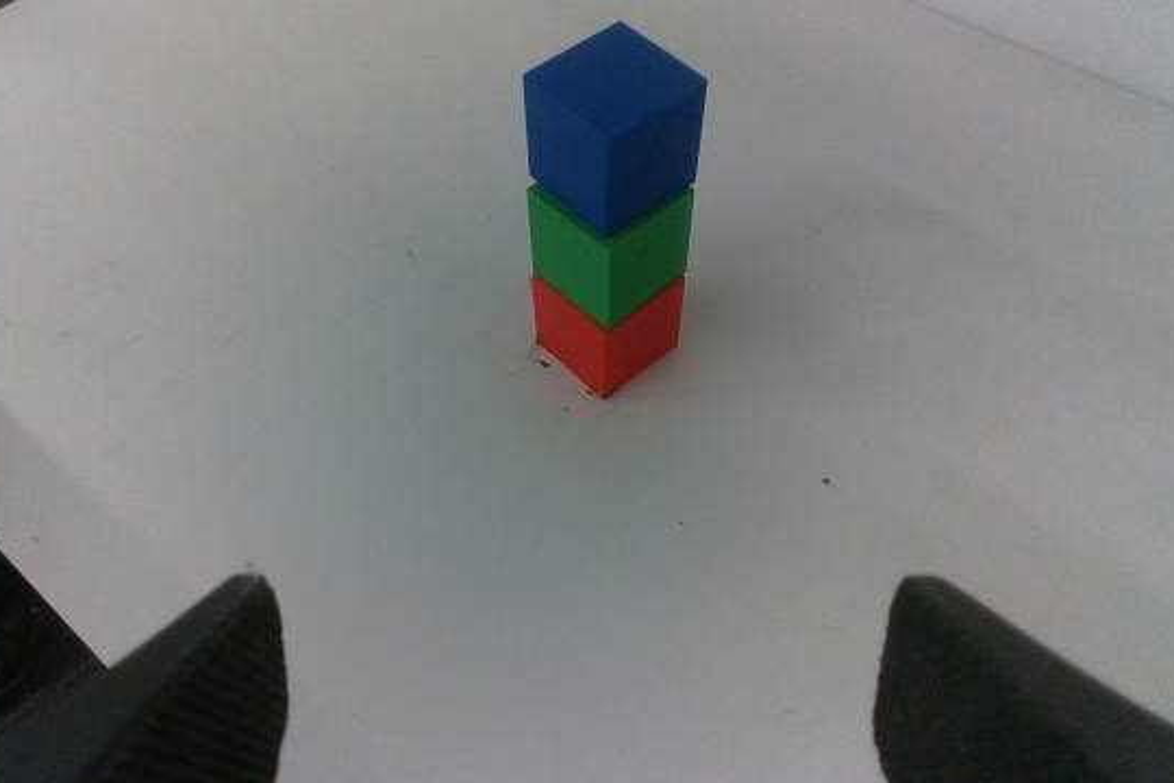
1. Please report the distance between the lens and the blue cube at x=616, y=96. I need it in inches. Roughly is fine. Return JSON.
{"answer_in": 14}
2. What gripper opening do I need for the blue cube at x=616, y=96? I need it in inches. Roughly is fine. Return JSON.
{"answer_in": 3}
